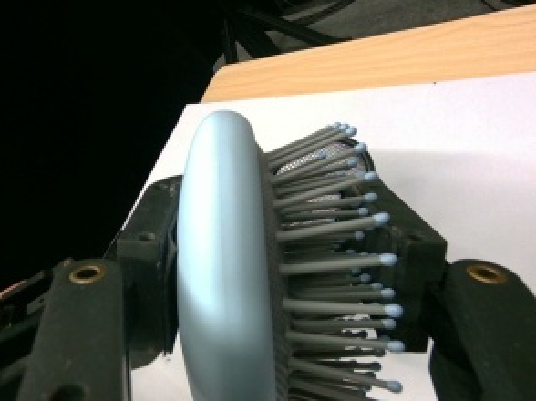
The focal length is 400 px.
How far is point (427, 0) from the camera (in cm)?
132.5
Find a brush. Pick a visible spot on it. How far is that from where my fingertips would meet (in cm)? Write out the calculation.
Where the fingertips would meet: at (261, 211), depth ≈ 11.2 cm
Brush: at (288, 310), depth ≈ 8.1 cm
Forward = object depth - fingertip depth = 8.1 - 11.2 = -3.1 cm
Right of the fingertips ≈ 0.3 cm
Down from the fingertips ≈ 1.8 cm
Total distance = √(forward² + right² + down²) = √((-3.1)² + 0.3² + 1.8²) = 3.6 cm
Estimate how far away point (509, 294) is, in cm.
6.4
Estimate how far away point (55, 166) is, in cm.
119.2
